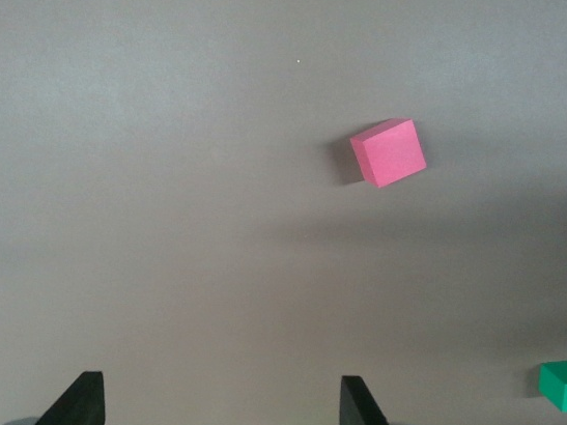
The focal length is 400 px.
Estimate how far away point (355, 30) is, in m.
0.471
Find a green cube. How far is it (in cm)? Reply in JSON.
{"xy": [557, 375], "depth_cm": 58.8}
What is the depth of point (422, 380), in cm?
62.3
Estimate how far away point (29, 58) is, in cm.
48.3
